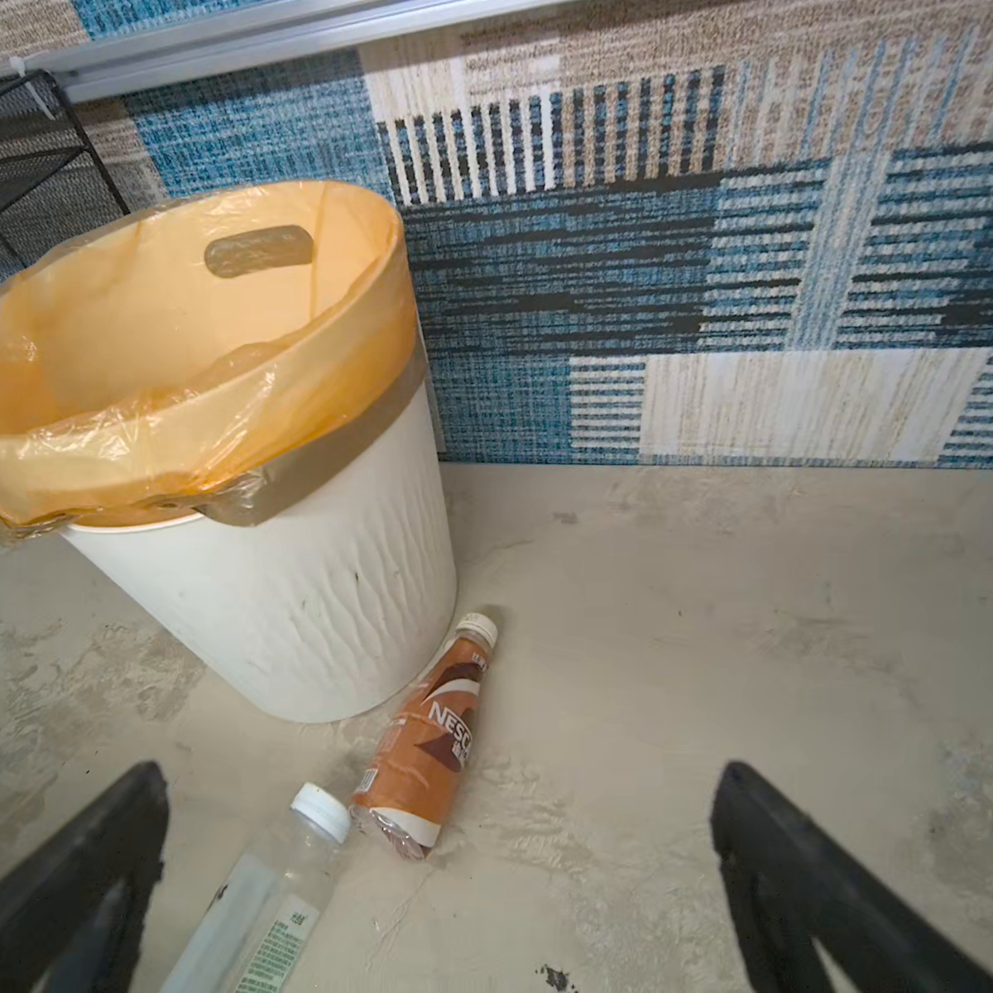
<question>How far do the arm's fingertips sit from the white cap located at (315,804)? No need to be exact.</question>
<answer>30 cm</answer>
<question>Can you tell me the distance from the gripper's fingers to the white ribbed bin located at (310,602)? No need to be exact.</question>
<answer>24 cm</answer>
